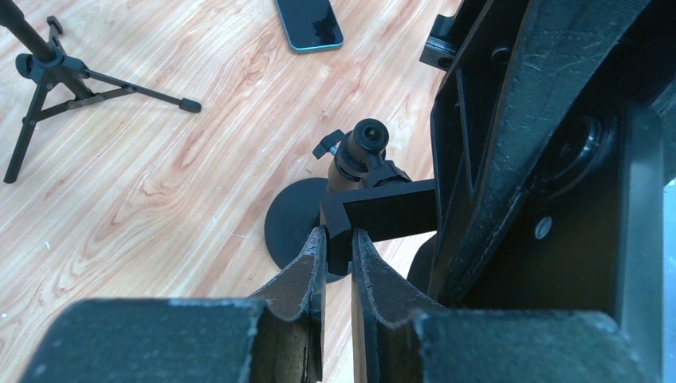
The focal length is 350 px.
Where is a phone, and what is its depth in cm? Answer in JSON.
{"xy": [310, 24], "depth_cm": 44.2}
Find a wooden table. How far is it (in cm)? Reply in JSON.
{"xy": [159, 199], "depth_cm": 35.1}
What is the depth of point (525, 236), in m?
0.084
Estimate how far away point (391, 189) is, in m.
0.146
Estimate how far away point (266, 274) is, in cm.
34.7
